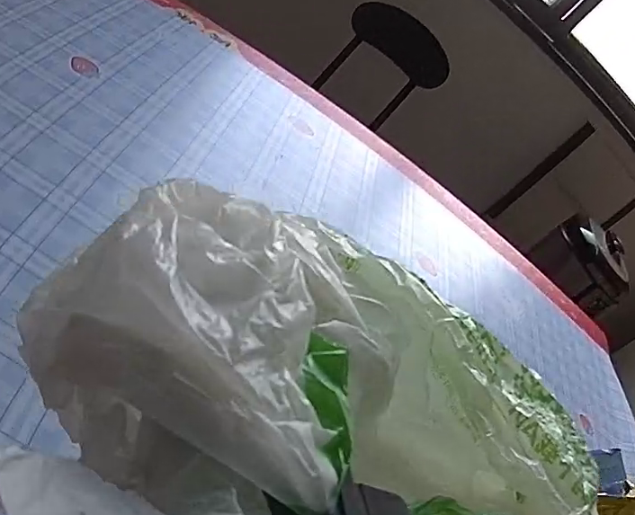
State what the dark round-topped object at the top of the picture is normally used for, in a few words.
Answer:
Sitting on
How far away from the viewer does the spot at (532, 196) sit in cm? Round it.
Answer:
160cm
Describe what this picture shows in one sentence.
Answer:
Crumpled translucent plastic bags, whitish and pale green, lie on a table with a blue plaid covering and a red edge, with a dark round-topped stool in the background.
the spot at (414, 395) further from lens than the spot at (259, 514)
Return a boolean.
Answer:
true
Find which of the spot at (271, 393) and the spot at (510, 174) lies farther from the camera.
Answer:
the spot at (510, 174)
Report the depth value at the plastic bag @ (271, 386). Report lengths in cm. Round it.
Answer:
9cm
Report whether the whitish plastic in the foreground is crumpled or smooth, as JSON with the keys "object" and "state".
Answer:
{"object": "whitish plastic", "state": "crumpled"}
